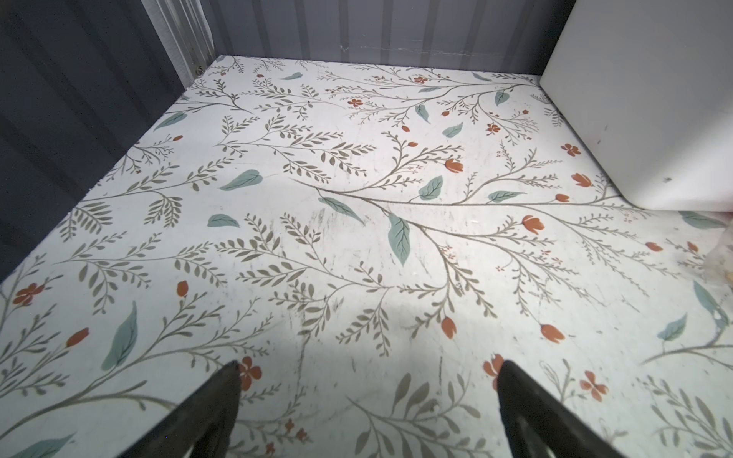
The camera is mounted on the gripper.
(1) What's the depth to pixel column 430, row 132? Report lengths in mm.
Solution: ~249 millimetres.
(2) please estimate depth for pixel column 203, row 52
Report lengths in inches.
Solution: ~14.5 inches.
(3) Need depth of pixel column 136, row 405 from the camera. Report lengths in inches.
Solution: ~4.7 inches.
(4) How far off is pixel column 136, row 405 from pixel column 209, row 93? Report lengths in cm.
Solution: ~27.7 centimetres.
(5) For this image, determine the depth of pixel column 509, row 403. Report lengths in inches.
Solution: ~3.4 inches.
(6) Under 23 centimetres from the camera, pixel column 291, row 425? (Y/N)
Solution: Y.
